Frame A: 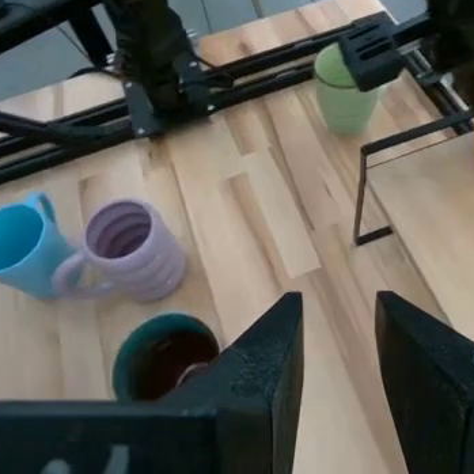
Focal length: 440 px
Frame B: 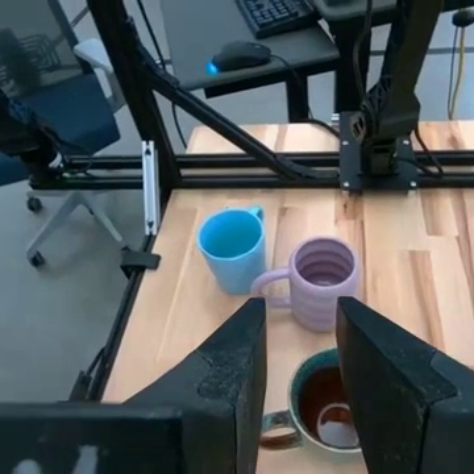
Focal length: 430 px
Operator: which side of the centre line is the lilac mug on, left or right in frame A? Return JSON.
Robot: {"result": "left"}
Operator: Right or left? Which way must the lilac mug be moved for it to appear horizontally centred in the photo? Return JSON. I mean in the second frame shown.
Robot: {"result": "left"}
